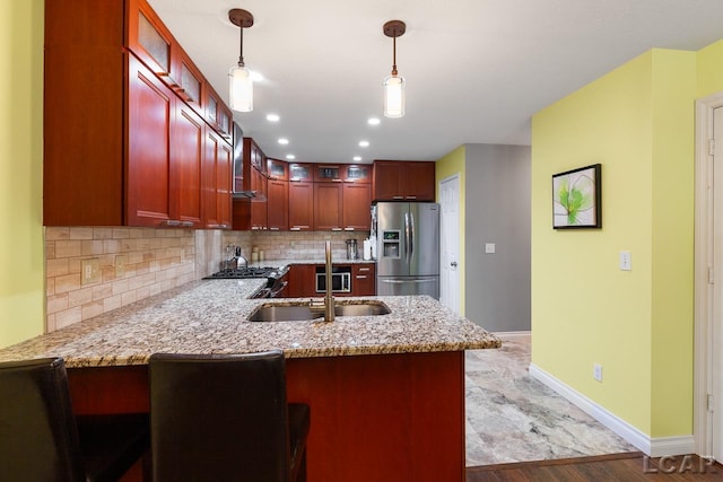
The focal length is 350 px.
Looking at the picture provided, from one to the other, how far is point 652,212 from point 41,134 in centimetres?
301

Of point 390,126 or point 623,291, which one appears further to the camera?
point 390,126

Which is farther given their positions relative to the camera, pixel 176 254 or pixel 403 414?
pixel 176 254

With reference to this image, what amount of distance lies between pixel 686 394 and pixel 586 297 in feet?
2.39

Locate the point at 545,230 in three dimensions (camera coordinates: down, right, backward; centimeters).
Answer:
(-9, 157, -298)

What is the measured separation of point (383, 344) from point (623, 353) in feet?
6.19

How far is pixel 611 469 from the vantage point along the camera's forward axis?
1.91 meters

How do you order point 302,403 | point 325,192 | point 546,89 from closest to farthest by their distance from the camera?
point 302,403
point 546,89
point 325,192

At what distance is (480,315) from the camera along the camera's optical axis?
416 centimetres

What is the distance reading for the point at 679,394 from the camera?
79.9 inches

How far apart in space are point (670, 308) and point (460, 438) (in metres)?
1.55

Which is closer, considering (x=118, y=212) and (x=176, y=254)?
(x=118, y=212)

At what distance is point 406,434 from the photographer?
141 centimetres

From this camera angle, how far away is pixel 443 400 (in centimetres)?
142

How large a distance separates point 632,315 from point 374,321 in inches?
66.9

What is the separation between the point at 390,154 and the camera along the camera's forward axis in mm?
4711

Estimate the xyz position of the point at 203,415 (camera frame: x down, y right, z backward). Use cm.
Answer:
(46, -42, -92)

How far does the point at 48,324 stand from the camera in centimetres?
143

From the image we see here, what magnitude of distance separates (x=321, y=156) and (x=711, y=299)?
163 inches

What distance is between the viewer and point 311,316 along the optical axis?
1.96 meters

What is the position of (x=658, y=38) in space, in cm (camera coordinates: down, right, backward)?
(-111, 162, -191)

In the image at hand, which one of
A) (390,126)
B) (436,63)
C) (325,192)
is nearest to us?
(436,63)

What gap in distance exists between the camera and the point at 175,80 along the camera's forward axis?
183cm
